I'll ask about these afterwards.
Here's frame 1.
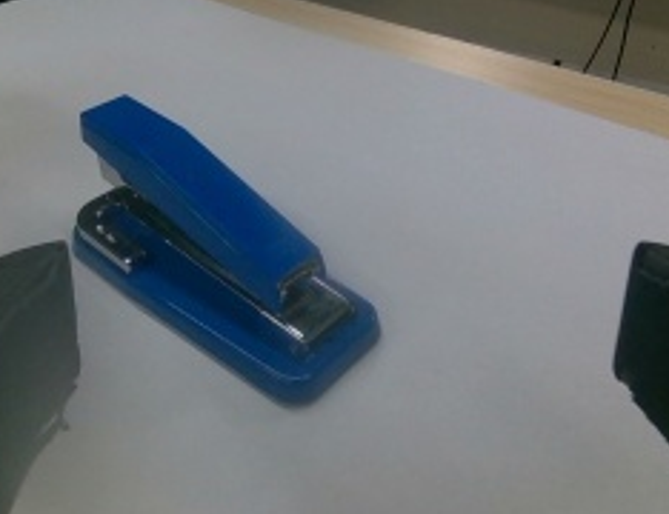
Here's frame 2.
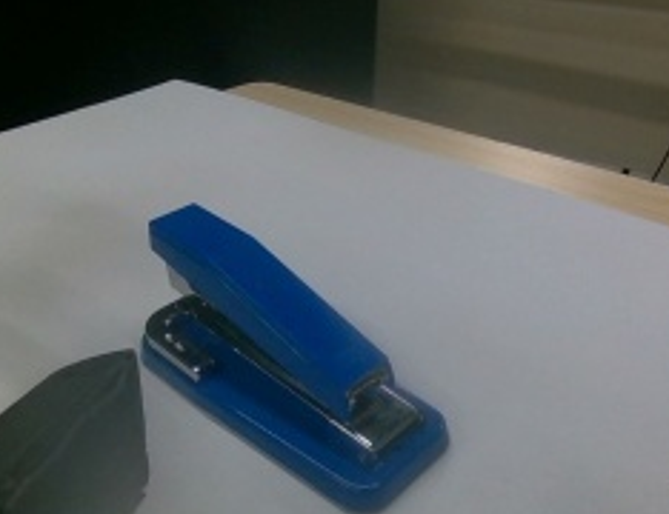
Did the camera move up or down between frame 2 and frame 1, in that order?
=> down
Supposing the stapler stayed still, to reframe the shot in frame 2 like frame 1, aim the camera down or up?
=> down
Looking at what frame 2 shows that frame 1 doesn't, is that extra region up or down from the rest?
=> up
